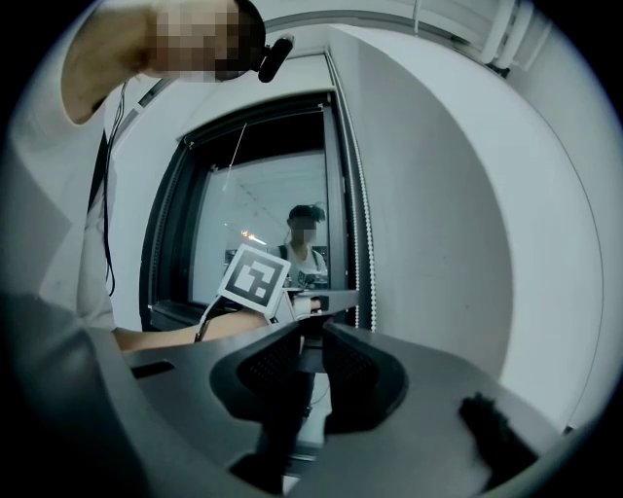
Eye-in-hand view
If I'm looking through this camera, how far away is the surface at (238, 283) (millimetres)?
about 148 millimeters
Camera-to-surface at (318, 350) range (millimetres)?
about 287 millimeters
Camera distance of the surface at (254, 212) (millimetres)?
about 582 millimeters
